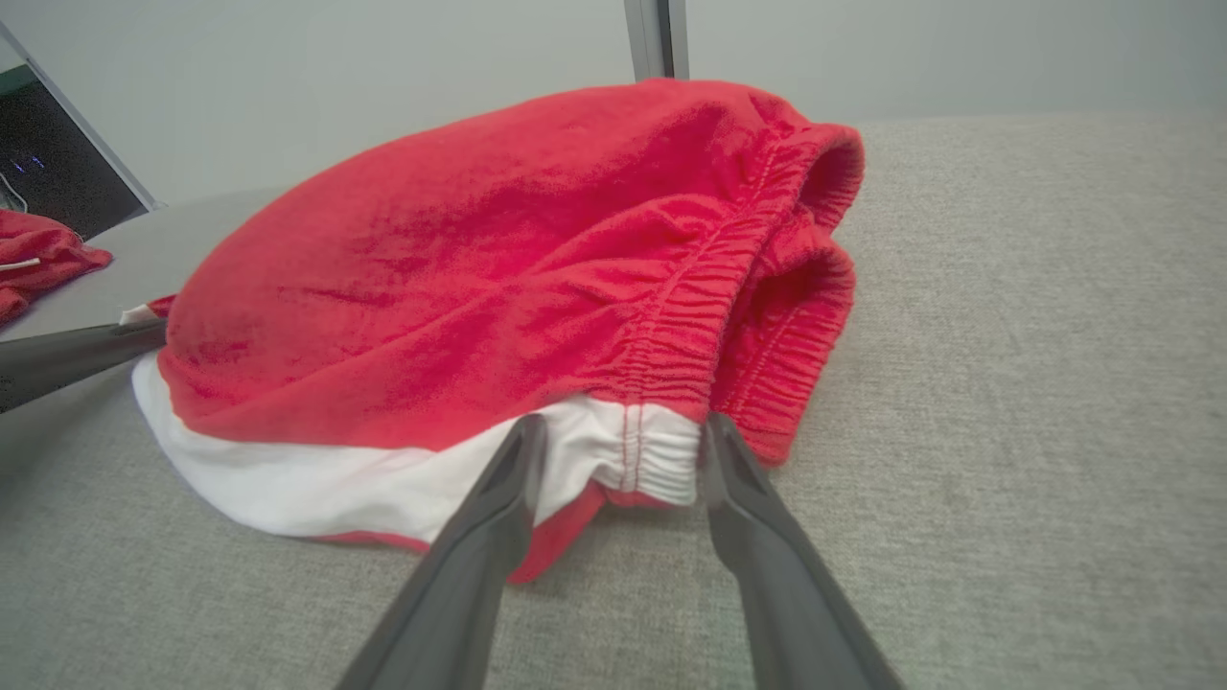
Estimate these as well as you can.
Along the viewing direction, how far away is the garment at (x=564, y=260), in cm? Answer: The depth is 13.0 centimetres.
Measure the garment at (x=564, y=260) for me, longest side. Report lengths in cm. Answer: It measures roughly 24.0 centimetres.
